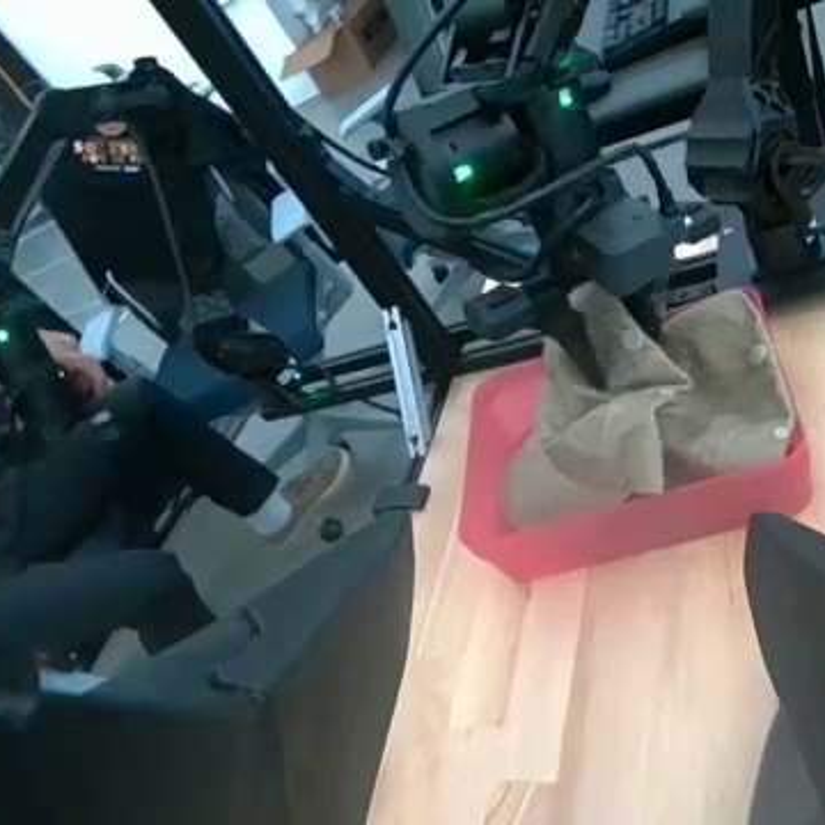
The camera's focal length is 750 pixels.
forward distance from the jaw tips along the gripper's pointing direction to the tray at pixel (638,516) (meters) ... 0.36
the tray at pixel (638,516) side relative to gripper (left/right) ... right
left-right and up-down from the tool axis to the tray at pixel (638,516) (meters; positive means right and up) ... 0.07, -0.19
